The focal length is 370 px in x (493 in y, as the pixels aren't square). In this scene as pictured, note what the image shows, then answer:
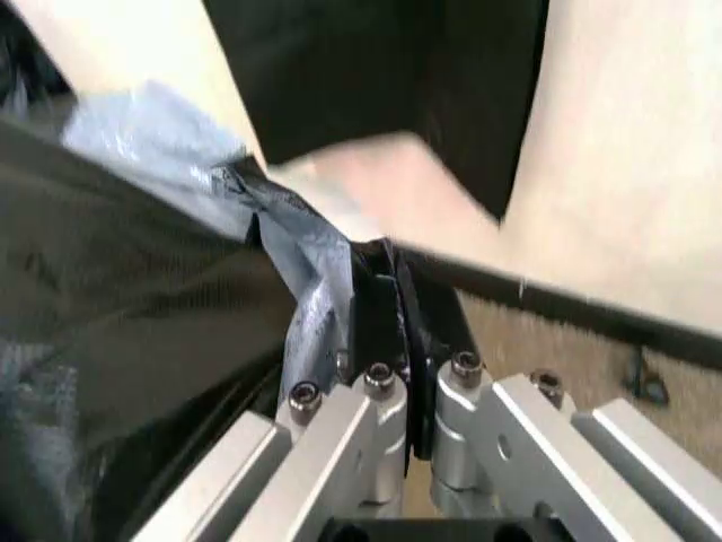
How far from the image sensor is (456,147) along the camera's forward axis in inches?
13.80

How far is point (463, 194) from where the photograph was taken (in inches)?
17.18

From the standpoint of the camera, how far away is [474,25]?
0.852 ft

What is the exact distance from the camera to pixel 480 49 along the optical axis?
0.879 ft

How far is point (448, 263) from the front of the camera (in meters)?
0.54

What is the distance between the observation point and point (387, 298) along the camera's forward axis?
0.12 meters

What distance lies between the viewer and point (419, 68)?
0.33 m

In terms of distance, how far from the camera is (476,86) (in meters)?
0.29
